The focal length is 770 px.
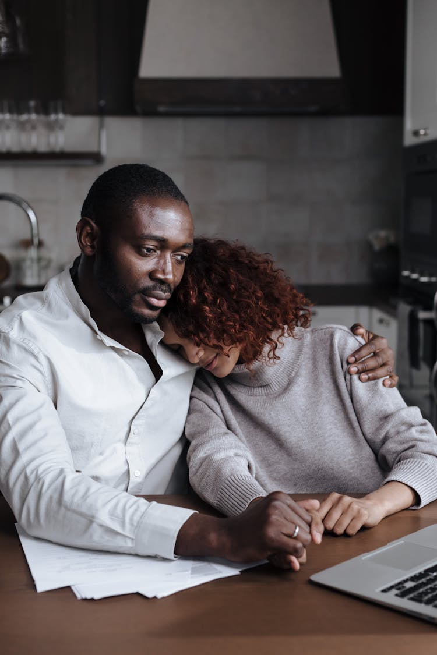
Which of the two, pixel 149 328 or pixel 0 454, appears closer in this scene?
pixel 0 454

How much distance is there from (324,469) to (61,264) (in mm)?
2605

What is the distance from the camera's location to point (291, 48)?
346 centimetres

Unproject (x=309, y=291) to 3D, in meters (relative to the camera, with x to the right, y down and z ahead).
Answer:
(0.43, -0.17, 3.67)

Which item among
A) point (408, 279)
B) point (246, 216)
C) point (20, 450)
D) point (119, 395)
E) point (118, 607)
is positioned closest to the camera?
point (118, 607)

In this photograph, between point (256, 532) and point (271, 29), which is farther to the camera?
point (271, 29)

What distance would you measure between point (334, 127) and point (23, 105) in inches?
59.8

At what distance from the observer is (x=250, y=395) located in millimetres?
1556

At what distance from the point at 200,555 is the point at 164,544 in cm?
5

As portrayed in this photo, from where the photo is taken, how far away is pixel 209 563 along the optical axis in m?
1.04

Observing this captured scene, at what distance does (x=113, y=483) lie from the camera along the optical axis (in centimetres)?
137

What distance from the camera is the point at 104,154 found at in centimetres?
378

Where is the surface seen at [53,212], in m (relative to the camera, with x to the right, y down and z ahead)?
(-0.81, -0.56, 3.81)

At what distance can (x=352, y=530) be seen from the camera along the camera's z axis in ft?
3.74

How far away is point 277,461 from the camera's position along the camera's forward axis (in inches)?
60.5

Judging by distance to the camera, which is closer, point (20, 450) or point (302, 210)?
point (20, 450)

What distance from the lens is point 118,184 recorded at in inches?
50.5

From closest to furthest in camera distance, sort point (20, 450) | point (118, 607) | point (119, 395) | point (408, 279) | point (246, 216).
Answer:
point (118, 607), point (20, 450), point (119, 395), point (408, 279), point (246, 216)

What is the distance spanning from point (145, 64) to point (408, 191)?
4.20 feet

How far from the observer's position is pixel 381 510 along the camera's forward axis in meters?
1.20

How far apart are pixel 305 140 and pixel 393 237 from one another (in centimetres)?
66

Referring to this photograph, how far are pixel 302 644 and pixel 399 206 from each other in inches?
132

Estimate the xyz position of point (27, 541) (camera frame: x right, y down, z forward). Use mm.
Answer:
(-276, 311, 1121)
